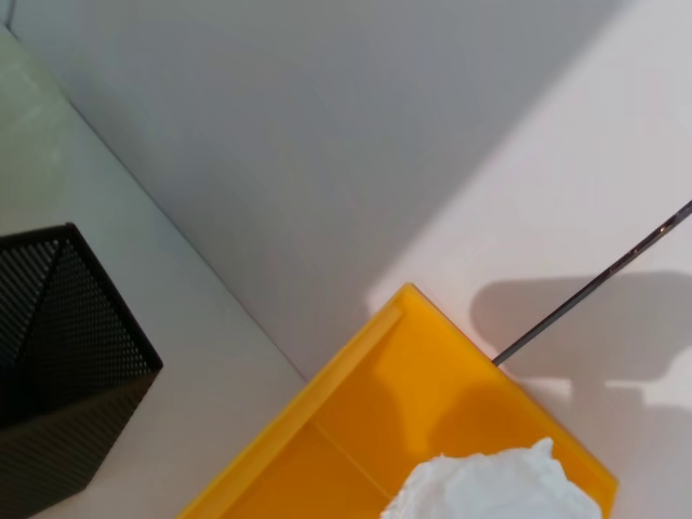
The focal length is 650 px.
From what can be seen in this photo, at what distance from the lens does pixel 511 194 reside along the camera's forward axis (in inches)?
11.89

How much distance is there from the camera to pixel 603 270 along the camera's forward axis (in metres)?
0.292

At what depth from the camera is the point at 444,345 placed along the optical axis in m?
0.338

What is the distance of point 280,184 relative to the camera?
1.228ft

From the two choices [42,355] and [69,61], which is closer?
[42,355]

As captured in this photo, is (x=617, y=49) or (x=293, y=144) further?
(x=293, y=144)

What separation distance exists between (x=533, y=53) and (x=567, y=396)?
0.161m

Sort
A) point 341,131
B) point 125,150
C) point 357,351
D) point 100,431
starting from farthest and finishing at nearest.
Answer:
point 125,150 → point 341,131 → point 357,351 → point 100,431

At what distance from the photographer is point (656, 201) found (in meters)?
0.269

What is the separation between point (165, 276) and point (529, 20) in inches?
10.14

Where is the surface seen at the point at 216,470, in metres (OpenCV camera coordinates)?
(-0.072, 0.110, 0.346)

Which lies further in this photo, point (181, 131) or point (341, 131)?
point (181, 131)

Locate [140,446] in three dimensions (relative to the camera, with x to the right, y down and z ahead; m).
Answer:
(-0.108, 0.093, 0.333)

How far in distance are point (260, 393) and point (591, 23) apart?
0.863 feet

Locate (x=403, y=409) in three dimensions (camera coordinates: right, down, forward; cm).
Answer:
(2.8, 8.2, 36.3)

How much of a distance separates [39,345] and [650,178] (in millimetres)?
269

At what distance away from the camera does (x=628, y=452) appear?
311mm

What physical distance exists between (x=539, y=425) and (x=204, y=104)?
0.258m

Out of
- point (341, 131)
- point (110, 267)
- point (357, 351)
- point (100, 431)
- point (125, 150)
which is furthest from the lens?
point (125, 150)

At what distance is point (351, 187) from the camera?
348mm

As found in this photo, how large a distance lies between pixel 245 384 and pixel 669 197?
0.248m

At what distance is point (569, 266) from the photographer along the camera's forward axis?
0.298 m

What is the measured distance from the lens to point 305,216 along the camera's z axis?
37.3 cm
